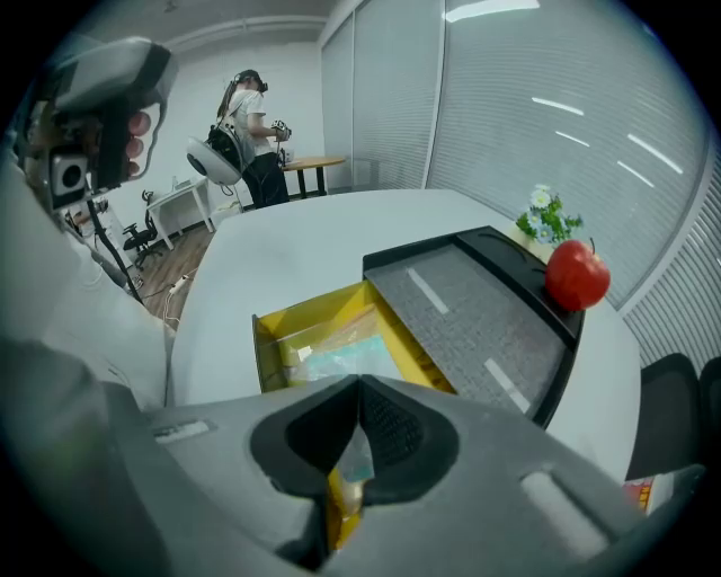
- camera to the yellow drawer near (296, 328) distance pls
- Its depth is about 7.2 inches.
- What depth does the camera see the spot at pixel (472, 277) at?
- About 6.9 inches from the camera.
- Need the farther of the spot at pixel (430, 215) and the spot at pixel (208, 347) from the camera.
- The spot at pixel (430, 215) lies farther out.
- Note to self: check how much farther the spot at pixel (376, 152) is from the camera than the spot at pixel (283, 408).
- 44.7 inches behind.
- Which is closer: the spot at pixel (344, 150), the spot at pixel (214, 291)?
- The spot at pixel (214, 291), by the look of it.
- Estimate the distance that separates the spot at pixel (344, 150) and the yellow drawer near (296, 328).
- About 88.5 inches apart.
